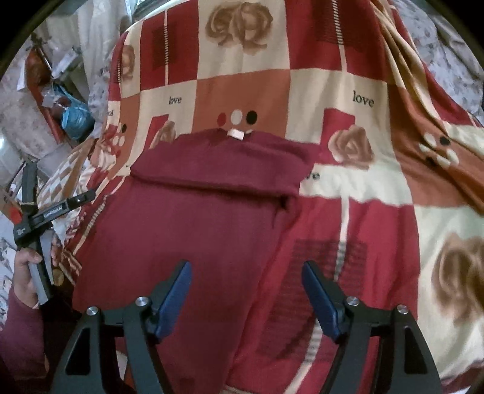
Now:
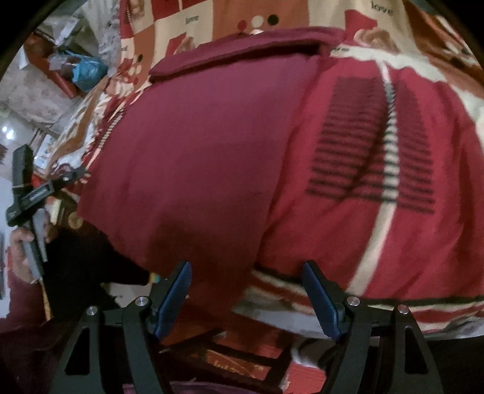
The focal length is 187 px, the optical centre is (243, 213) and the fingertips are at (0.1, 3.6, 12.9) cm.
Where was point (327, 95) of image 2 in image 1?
[285, 263]
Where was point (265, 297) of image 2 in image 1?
out of view
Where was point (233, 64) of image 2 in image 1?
[207, 196]
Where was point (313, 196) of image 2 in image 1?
[259, 354]
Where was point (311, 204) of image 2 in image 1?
[257, 360]
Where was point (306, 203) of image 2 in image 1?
[254, 359]
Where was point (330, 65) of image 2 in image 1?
[295, 217]
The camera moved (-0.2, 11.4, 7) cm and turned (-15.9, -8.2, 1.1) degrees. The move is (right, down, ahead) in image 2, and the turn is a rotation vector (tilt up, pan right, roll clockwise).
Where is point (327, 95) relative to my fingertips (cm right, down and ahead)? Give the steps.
In image 1: (285, 263)
Lens distortion: too large to triangulate
Estimated depth ~ 13.6 cm
Right of the camera ~ 7.8 cm
Down from the camera ~ -11.1 cm
From the fingertips = (right, down, depth) - fingertips = (7.8, -11.1, 13.6) - (0.1, 3.6, 12.9) = (7.7, -14.7, 0.7) cm
Is that point where the fingertips would close? no
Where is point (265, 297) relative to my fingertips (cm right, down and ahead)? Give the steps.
In image 1: out of view, so can't triangulate
Estimated depth ~ 14.0 cm
Right of the camera ~ 1.8 cm
Down from the camera ~ 6.7 cm
From the fingertips = (right, down, depth) - fingertips = (1.8, 6.7, 14.0) - (0.1, 3.6, 12.9) = (1.7, 3.1, 1.1) cm
Is that point where the fingertips would close? no
